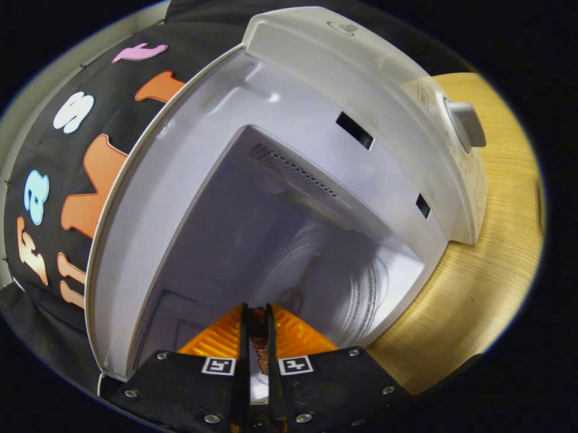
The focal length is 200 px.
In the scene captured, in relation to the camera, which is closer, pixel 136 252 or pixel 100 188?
pixel 136 252

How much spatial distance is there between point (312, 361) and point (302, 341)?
0.023 meters

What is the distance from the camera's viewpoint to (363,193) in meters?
0.095

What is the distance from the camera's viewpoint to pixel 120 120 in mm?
357

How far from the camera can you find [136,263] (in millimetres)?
62

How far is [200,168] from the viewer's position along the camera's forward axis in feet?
0.216

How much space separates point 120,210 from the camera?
5.6cm

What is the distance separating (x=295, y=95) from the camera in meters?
0.071

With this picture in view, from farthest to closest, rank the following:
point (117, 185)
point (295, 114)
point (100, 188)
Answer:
1. point (100, 188)
2. point (295, 114)
3. point (117, 185)

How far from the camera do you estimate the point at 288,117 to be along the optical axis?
0.073m

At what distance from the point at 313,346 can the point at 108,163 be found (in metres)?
0.673

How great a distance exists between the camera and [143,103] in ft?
1.256

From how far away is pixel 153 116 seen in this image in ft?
1.344

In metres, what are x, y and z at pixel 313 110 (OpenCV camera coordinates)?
(0.014, -0.054, 0.075)

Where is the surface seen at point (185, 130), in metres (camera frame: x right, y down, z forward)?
(-0.039, -0.039, 0.060)

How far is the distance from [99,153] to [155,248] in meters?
0.636

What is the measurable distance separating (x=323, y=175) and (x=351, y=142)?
0.080 ft

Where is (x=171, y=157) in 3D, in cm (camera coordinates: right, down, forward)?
(-4.4, -2.7, 6.1)

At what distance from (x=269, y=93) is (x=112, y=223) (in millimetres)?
93

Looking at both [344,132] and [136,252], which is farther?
[344,132]

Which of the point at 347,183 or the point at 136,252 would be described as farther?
the point at 347,183

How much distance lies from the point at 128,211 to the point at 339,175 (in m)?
0.095

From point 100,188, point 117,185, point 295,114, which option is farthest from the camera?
point 100,188
